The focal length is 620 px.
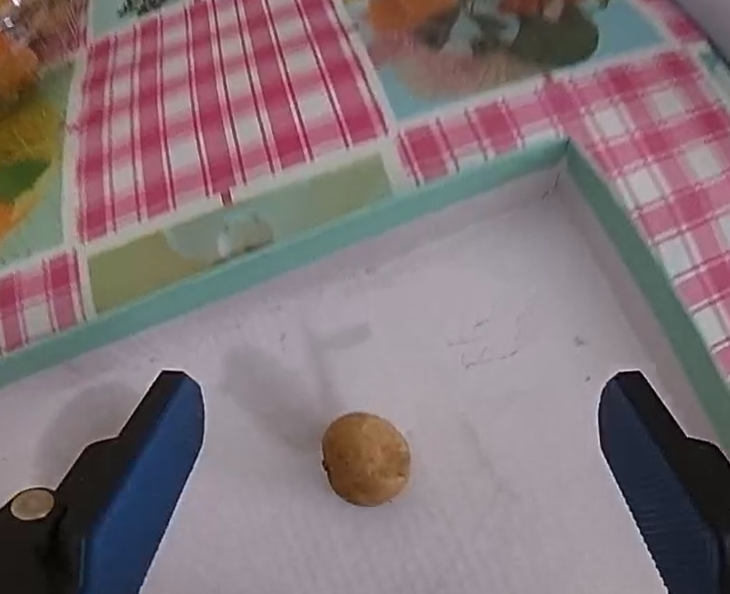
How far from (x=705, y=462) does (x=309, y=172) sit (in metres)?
0.16

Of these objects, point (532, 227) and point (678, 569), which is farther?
point (532, 227)

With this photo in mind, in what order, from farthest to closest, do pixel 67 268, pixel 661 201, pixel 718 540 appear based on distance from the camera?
pixel 67 268 → pixel 661 201 → pixel 718 540

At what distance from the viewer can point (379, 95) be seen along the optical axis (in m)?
0.22

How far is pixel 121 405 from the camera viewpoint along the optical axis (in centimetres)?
19.3

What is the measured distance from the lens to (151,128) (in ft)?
0.75

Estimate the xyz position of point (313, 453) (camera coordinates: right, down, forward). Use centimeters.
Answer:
(-1.5, 4.7, 18.0)

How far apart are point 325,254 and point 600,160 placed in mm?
99

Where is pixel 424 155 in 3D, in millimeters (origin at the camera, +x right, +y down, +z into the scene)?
(20, -48, 206)

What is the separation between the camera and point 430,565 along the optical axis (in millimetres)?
164

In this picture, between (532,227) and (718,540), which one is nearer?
(718,540)

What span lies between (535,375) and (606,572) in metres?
0.06

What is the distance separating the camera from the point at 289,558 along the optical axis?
170mm

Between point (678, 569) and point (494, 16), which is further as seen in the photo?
point (494, 16)

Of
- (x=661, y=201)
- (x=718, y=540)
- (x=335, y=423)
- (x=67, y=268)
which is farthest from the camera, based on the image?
(x=67, y=268)

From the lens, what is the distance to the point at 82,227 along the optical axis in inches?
8.53

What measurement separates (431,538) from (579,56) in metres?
0.18

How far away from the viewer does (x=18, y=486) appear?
188mm

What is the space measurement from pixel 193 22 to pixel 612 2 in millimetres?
191

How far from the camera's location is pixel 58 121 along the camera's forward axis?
24.4cm

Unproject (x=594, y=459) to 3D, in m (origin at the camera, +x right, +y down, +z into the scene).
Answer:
(0.066, 0.049, 0.167)

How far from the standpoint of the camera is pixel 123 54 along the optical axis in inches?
10.19

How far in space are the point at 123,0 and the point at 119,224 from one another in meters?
0.15
